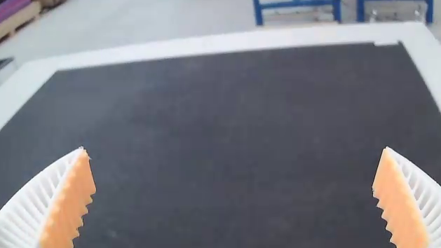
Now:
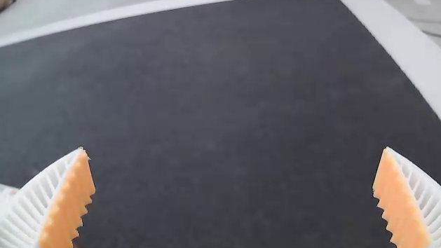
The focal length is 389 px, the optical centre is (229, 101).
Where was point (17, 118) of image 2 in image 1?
[91, 162]
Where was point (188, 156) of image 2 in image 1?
[263, 232]
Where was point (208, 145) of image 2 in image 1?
[282, 222]
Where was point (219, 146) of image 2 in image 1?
[292, 224]
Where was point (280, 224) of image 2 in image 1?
out of view
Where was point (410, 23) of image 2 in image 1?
out of view
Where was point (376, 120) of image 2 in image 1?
hidden
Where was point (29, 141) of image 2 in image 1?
[106, 193]
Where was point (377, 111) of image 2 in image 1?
hidden
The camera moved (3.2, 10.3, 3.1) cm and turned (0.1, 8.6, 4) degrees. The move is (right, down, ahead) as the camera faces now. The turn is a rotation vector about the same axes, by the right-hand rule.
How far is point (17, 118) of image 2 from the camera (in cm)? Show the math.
In image 1: (91, 162)
Lens distortion: too large to triangulate
Depth by eye ≈ 56.9 cm
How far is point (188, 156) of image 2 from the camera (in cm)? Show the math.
In image 1: (263, 232)
Lens distortion: too large to triangulate
Depth by eye ≈ 43.2 cm
